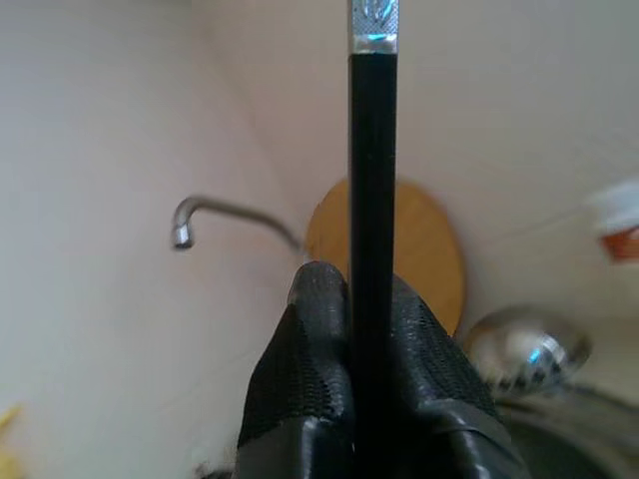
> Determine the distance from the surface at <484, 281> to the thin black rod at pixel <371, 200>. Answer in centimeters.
Straight line: 46.8 centimetres.
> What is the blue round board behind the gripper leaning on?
The round board is tan-brown, not blue; it appears to lean against the wall.
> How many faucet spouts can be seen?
There is one faucet spout.
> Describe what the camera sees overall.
A dark gripper is holding an upright stick with a shiny metallic part at its upper end. Behind it, out of focus, are pale walls, a curved metal spout, a wooden-looking disc and a shiny metal item. Part of a white and red object shows at the right edge, and something yellow is at the lower left.
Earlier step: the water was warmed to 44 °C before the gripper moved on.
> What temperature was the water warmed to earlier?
The water was warmed to 44 °C.
